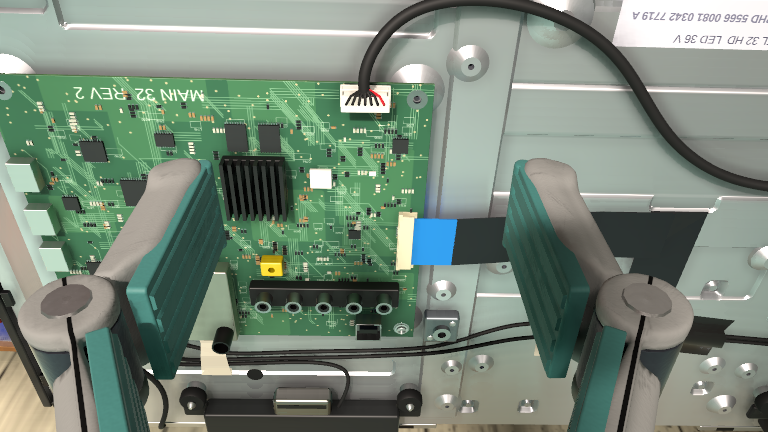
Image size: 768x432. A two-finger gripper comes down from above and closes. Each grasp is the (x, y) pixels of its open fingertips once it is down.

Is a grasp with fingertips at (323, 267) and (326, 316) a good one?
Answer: Yes

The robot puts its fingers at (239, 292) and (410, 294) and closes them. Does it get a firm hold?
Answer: Yes

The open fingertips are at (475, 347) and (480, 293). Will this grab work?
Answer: No

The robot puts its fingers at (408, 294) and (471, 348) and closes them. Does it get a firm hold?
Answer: No

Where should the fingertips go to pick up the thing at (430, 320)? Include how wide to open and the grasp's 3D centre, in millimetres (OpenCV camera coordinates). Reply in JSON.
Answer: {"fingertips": [[435, 357], [446, 284]], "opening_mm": 59, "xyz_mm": [33, 61, 342]}

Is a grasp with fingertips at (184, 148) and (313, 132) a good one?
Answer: No

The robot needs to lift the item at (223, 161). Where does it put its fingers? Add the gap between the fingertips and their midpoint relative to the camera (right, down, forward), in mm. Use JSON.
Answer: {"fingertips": [[201, 185], [310, 186]], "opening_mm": 50, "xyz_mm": [-59, -14, 275]}

